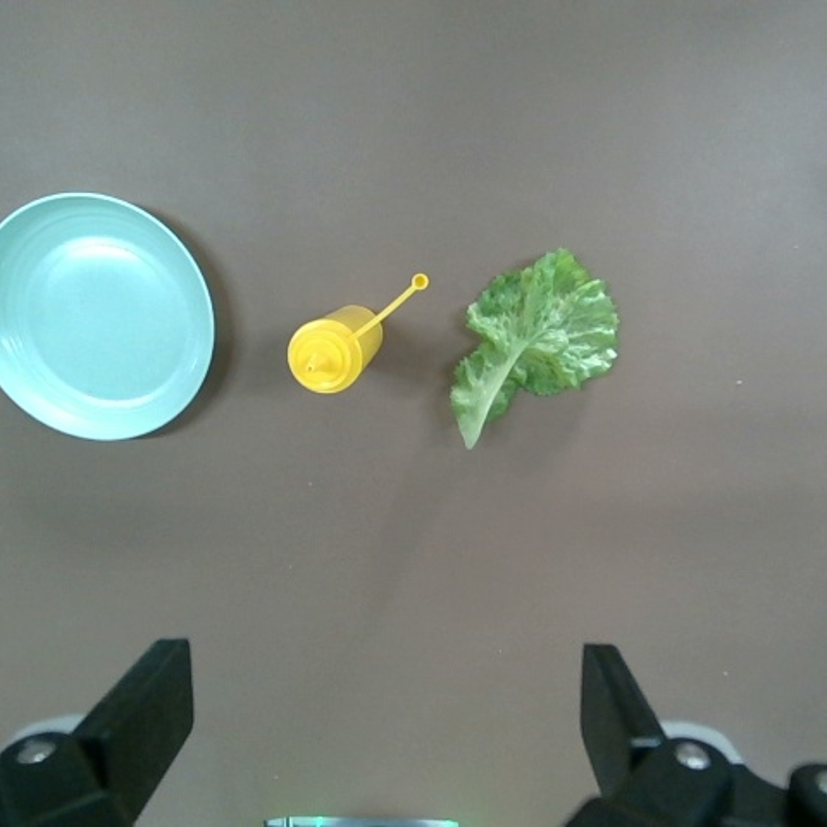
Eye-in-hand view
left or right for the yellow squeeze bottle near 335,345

left

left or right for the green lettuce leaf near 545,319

right

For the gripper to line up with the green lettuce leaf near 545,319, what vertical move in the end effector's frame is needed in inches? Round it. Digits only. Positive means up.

4

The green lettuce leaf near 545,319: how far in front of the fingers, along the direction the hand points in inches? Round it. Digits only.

15

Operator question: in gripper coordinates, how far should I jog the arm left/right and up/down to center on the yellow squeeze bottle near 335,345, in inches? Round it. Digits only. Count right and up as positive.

(-2, 3)

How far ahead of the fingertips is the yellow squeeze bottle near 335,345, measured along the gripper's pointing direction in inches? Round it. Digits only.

10

